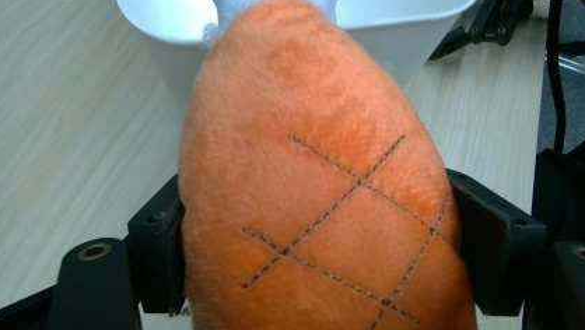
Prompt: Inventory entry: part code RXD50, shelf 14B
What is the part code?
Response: RXD50

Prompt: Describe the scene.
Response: A black gripper holds an orange plush object with dark crisscross stitching over a pale wood-grain table. A white container sits behind it. Black mechanical parts and a cable are visible toward the right.

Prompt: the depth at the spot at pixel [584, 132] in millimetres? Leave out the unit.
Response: 1063

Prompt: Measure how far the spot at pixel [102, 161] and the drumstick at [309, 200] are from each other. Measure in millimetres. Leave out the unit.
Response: 258

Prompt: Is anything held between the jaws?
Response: Yes, the jaws are holding a soft plush object.

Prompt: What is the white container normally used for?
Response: Holding or storing things.

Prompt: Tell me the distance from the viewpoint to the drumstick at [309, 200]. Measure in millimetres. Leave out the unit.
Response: 64

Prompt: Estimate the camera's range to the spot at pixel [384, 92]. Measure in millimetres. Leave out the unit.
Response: 73

